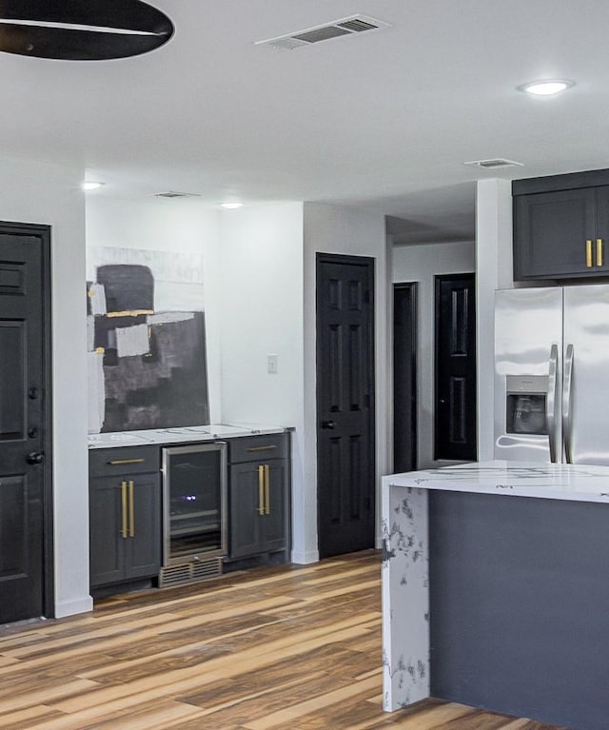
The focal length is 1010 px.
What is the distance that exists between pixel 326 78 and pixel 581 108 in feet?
3.80

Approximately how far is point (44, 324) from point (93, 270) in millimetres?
1141

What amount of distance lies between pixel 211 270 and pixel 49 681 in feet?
11.8

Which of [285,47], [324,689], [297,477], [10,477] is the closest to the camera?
[285,47]

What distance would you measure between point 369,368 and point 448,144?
2647 mm

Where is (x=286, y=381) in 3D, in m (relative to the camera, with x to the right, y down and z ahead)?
(-0.12, 0.11, 6.87)

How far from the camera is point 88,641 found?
4.90 metres

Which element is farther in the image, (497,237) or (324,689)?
(497,237)

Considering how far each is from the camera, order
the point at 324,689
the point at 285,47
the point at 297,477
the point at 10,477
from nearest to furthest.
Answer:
the point at 285,47, the point at 324,689, the point at 10,477, the point at 297,477

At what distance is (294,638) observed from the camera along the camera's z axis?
194 inches

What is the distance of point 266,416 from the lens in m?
7.00

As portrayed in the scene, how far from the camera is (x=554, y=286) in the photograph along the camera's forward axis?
5805mm

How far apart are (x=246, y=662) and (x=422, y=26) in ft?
9.22

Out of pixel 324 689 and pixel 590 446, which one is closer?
pixel 324 689

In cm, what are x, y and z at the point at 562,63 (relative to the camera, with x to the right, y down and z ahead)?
(90, -105, 354)

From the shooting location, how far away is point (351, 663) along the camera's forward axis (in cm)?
447

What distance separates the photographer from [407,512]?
3865 millimetres

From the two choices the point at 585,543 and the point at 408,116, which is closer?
the point at 585,543

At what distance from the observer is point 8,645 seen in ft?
15.9

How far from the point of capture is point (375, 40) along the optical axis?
3270mm

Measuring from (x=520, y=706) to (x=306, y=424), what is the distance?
3313mm

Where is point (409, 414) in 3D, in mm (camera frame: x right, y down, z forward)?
(1057, 498, 10188)

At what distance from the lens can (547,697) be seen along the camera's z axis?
3660mm
